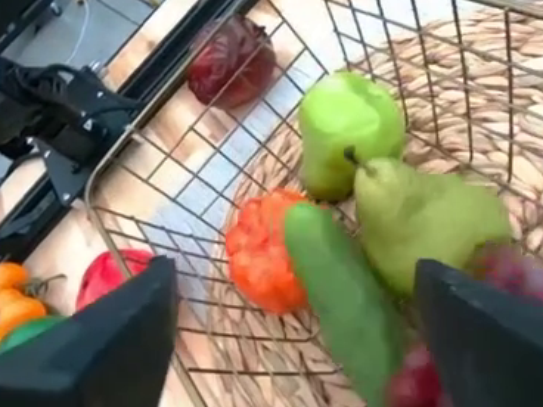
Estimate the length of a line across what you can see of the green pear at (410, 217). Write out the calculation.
Actual size ≈ 6.6 cm
Opposite edges: (360, 242), (478, 184)
Size in pixels = √((478 − 360)² + (242 − 184)²) = 131 px
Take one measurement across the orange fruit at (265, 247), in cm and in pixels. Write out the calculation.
Actual size ≈ 7.7 cm
Opposite edges: (265, 308), (266, 192)
Size in pixels = √((266 − 265)² + (308 − 192)²) = 116 px
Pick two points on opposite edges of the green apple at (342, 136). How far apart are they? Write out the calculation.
Actual size ≈ 6.8 cm
Opposite edges: (302, 138), (405, 135)
Size in pixels = √((405 − 302)² + (138 − 135)²) = 103 px
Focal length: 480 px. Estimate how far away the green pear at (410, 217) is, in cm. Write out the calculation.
Distance = focal length × actual size ÷ size in pixels = 480 × 6.6 ÷ 131 = 24.2 cm
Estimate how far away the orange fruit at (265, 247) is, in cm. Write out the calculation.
Distance = focal length × actual size ÷ size in pixels = 480 × 7.7 ÷ 116 = 31.9 cm
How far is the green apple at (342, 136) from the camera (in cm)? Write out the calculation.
Distance = focal length × actual size ÷ size in pixels = 480 × 6.8 ÷ 103 = 31.7 cm
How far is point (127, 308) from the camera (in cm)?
7.8
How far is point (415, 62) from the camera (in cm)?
38.0
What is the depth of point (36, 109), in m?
0.489
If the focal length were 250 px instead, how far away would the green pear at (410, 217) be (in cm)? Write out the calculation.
Distance = focal length × actual size ÷ size in pixels = 250 × 6.6 ÷ 131 = 12.6 cm
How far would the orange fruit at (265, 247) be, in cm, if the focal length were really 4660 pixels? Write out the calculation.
Distance = focal length × actual size ÷ size in pixels = 4660 × 7.7 ÷ 116 = 309.3 cm
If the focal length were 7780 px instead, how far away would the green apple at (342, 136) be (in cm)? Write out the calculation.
Distance = focal length × actual size ÷ size in pixels = 7780 × 6.8 ÷ 103 = 513.6 cm
